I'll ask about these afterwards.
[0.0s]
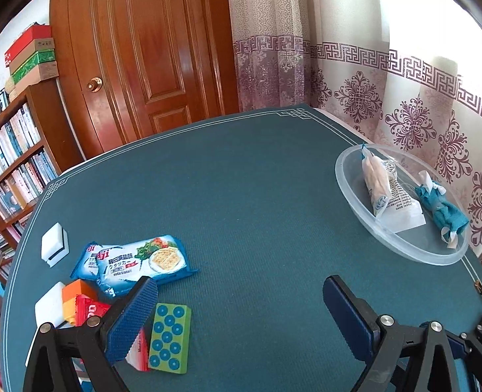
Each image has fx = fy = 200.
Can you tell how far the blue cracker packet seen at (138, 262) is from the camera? 15.4 centimeters.
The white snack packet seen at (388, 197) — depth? 18.1 centimeters.
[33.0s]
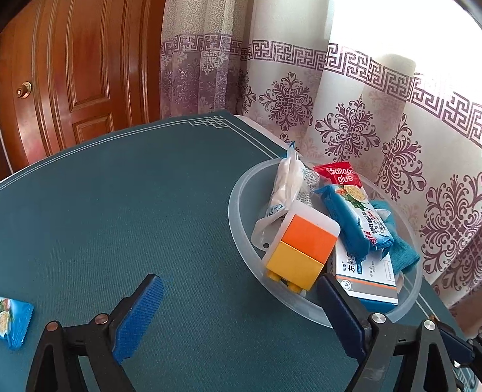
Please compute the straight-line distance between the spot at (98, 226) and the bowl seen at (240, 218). 15.9 centimeters.
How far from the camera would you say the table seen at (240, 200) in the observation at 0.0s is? 25.5 centimeters.
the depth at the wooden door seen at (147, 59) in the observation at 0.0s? 68.5 centimeters.
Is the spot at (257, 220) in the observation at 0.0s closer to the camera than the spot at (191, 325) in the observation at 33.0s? No.
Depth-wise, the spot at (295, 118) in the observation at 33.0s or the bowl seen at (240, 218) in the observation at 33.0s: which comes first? The bowl seen at (240, 218) in the observation at 33.0s.
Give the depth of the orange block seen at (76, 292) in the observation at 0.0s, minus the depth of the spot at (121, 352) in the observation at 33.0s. 8.5 centimeters.
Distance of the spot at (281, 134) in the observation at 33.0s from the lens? 49.1 centimeters.
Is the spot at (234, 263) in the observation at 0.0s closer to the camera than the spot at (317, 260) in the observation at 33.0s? No.
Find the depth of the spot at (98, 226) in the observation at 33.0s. 18.3 centimeters.
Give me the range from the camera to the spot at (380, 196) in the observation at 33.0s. 23.7 centimeters.
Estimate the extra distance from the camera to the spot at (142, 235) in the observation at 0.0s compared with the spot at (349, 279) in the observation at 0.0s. 6.3 centimeters.
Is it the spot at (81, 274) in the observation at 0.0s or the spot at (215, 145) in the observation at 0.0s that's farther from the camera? The spot at (215, 145) in the observation at 0.0s.
